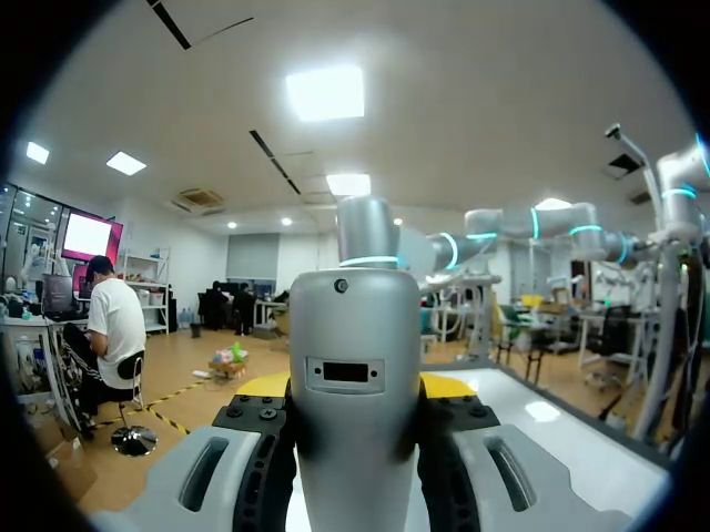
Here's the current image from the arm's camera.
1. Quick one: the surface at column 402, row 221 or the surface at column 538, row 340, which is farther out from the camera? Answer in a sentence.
Of the surface at column 538, row 340 and the surface at column 402, row 221, the camera is farther from the surface at column 402, row 221.
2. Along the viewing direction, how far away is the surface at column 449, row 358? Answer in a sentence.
The range from the camera to the surface at column 449, row 358 is 3.47 m.
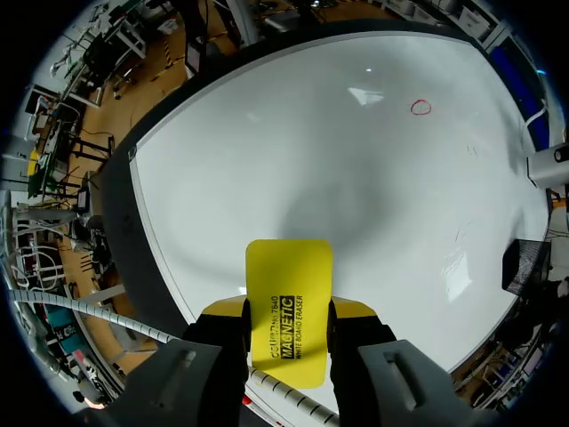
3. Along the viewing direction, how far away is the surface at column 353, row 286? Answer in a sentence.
The range from the camera to the surface at column 353, row 286 is 0.17 m.
